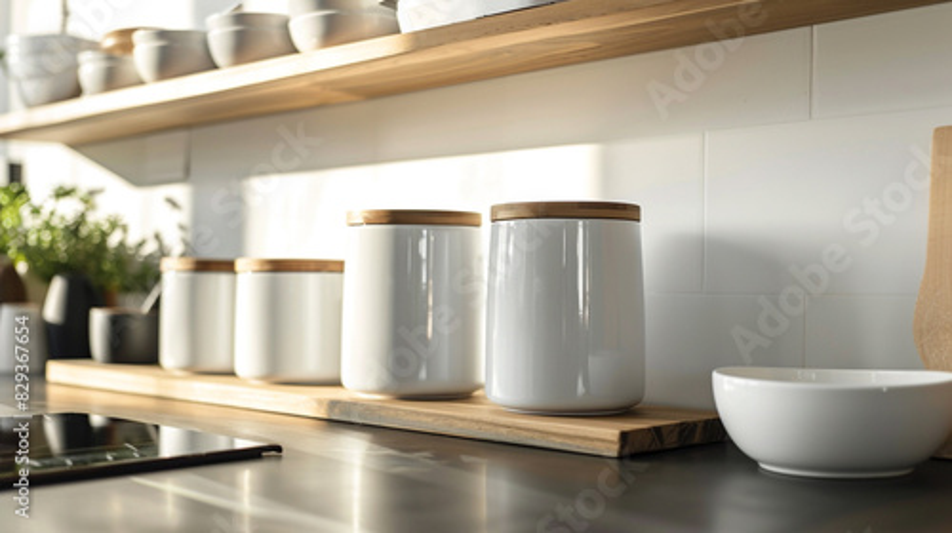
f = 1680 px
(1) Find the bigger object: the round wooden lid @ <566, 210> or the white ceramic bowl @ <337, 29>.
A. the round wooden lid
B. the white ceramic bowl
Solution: A. the round wooden lid
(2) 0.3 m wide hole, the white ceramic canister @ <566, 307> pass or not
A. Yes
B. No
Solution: A. Yes
